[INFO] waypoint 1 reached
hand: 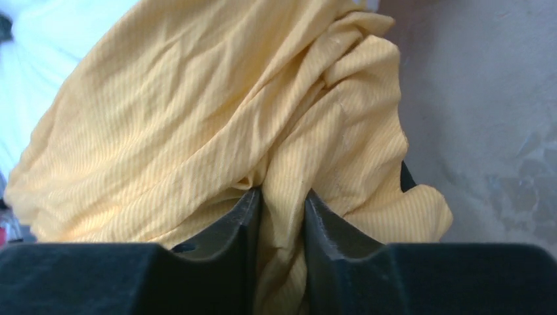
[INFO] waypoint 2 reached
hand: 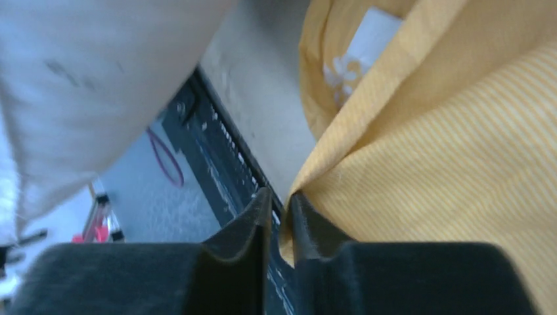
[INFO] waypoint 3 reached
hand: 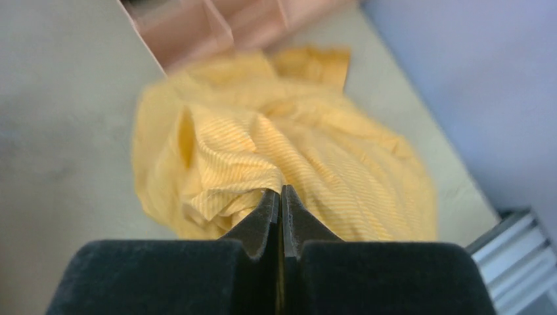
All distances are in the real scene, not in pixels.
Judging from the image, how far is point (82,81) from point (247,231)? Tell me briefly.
About 419 millimeters apart.
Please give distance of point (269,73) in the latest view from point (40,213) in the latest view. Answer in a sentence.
I'd say 334 millimeters.
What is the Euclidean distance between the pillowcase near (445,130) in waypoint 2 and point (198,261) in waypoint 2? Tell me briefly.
Best guess: 167 millimeters.
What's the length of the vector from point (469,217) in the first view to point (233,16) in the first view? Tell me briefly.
Somewhere around 245 millimeters.
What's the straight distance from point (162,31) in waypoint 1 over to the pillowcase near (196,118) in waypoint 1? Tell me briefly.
44 millimeters or so.
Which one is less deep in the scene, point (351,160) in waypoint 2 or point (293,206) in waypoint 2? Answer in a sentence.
Point (293,206) in waypoint 2 is nearer.
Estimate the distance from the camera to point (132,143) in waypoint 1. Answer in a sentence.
Its depth is about 131 millimeters.
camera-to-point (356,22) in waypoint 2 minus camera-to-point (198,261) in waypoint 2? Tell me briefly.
Looks like 198 millimeters.
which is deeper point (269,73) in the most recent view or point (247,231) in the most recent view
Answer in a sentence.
It would be point (269,73) in the most recent view.
